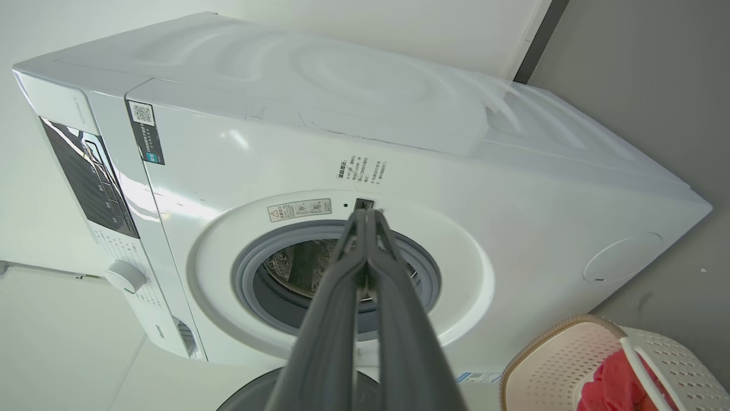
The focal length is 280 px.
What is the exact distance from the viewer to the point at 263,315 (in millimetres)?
522

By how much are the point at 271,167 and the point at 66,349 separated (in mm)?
1380

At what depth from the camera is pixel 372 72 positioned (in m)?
0.488

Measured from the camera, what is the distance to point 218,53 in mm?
377

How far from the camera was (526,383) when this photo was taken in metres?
0.519

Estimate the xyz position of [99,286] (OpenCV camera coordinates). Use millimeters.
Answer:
(-1159, 369, 1199)

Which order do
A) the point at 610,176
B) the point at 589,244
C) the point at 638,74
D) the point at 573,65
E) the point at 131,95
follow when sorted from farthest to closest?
1. the point at 573,65
2. the point at 638,74
3. the point at 589,244
4. the point at 610,176
5. the point at 131,95

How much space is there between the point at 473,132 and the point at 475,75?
43.1cm

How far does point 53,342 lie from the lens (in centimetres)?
102.0

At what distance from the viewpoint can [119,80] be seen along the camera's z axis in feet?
0.874

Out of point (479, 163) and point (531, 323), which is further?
point (531, 323)

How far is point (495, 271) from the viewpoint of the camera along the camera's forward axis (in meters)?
0.410

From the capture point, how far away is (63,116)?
270 mm

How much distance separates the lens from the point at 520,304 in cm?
46.9

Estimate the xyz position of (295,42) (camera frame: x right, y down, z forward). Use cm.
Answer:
(-12.8, -30.2, 53.0)

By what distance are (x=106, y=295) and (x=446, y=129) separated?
1550mm

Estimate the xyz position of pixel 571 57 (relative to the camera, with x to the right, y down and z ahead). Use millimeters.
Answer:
(498, -346, 656)

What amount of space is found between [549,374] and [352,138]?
564mm

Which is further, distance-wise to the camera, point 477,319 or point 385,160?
point 477,319

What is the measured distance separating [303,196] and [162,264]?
24.4 centimetres

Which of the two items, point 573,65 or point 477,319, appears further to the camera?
point 573,65

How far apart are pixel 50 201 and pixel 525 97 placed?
4.947ft

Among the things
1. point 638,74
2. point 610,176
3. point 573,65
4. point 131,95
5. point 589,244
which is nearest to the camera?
point 131,95
